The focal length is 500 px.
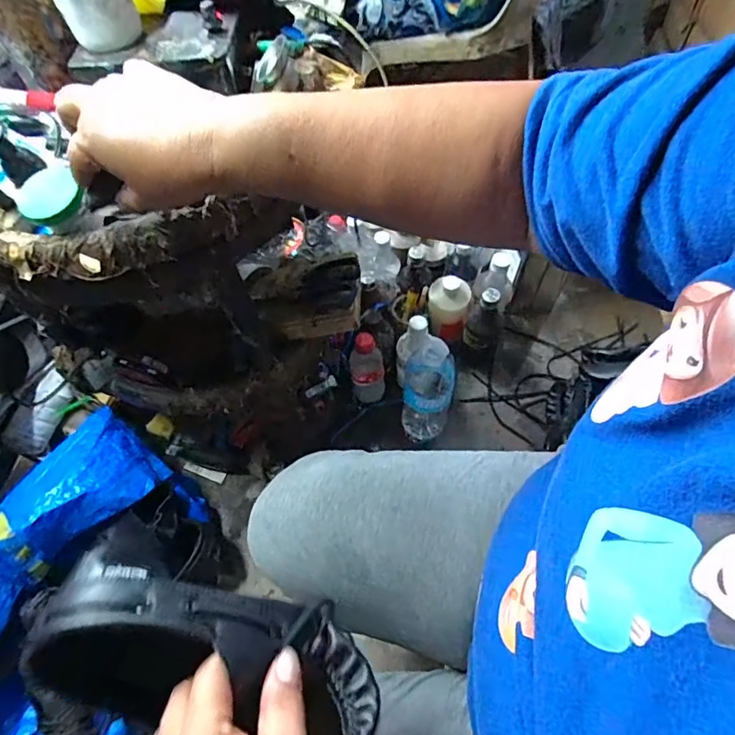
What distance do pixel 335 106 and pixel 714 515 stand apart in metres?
0.270

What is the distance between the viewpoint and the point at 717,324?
0.579ft

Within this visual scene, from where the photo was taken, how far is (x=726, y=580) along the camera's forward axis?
171mm

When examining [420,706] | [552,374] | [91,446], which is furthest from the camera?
[552,374]

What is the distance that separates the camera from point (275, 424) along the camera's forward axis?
86.0cm

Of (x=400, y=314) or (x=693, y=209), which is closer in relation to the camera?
(x=693, y=209)

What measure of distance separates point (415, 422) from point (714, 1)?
3.091 ft

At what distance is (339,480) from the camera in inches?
16.80

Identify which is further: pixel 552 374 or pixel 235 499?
pixel 552 374

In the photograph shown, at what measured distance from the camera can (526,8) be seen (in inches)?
32.33

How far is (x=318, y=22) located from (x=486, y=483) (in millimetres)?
736

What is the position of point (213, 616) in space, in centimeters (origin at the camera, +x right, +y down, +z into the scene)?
(-8.3, 13.5, 27.3)

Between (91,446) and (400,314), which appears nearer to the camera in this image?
(91,446)

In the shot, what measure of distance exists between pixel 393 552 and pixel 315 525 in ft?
0.214

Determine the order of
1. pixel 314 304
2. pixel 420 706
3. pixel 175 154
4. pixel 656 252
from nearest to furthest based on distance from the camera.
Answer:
pixel 656 252, pixel 175 154, pixel 420 706, pixel 314 304

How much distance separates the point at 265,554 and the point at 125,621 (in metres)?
0.176

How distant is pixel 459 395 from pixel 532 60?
615mm

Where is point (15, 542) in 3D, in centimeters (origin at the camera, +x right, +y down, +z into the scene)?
(-43.6, 21.7, 62.4)

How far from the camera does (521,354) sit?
3.142 ft

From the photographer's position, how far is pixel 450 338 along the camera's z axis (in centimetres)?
94.9

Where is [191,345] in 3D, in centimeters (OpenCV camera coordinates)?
(-24.0, -3.0, 68.6)

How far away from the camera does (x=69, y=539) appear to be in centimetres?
66.5

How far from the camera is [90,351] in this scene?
67.6 centimetres
